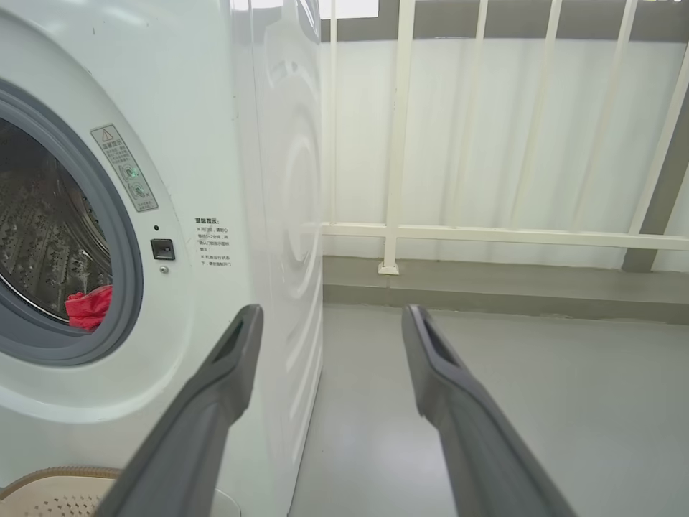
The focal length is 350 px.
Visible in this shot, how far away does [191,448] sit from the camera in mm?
59

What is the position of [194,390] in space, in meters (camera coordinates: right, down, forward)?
(-0.031, 0.027, 0.069)

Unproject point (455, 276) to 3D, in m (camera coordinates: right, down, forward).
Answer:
(0.359, 0.060, 1.167)

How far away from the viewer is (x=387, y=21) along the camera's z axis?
37.24 inches

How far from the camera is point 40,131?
29.1cm

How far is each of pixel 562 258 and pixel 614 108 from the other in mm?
476

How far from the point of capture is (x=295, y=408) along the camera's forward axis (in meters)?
0.53

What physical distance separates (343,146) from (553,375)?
824 mm

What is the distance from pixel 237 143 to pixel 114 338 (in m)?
0.28

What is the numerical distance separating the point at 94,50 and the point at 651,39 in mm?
1295

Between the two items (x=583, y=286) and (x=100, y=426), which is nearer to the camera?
(x=100, y=426)

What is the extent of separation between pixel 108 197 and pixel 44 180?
0.47 m

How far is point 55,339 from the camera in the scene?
1.420 feet

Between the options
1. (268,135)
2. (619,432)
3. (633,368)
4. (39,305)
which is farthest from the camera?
(633,368)

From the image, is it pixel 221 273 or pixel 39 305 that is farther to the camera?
pixel 39 305

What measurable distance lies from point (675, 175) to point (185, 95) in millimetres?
1340

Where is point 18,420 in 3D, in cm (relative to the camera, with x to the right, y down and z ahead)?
(-43.5, 21.7, 42.2)

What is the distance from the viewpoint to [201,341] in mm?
345

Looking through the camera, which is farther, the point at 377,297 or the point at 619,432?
the point at 377,297

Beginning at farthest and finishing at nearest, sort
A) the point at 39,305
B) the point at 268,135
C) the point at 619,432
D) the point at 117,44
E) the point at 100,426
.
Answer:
1. the point at 619,432
2. the point at 39,305
3. the point at 100,426
4. the point at 268,135
5. the point at 117,44

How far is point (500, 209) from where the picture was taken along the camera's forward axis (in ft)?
3.72

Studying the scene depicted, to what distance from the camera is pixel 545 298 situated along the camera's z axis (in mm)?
1056

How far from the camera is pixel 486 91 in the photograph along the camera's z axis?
101.6cm
